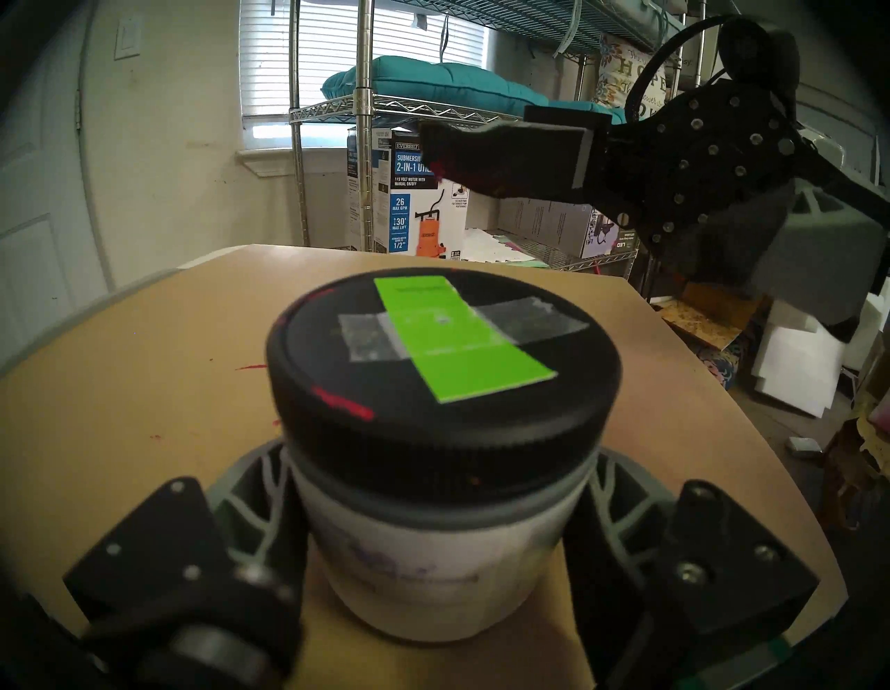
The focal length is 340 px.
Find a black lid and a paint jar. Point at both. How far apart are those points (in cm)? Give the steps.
Black lid: at (369, 422), depth ≈ 4.8 cm
Paint jar: at (443, 401), depth ≈ 5.3 cm
Offset across the image ≈ 1.1 cm
Depth offset = 5.3 - 4.8 = 0.5 cm
Total distance = sqrt(offset across the image^2 + depth offset^2) = sqrt(1.1^2 + 0.5^2) = 1.2 cm
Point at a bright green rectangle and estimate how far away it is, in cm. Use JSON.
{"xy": [461, 358], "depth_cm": 6.3}
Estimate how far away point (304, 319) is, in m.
0.070
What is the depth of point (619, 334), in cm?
25.1
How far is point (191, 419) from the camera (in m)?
0.142
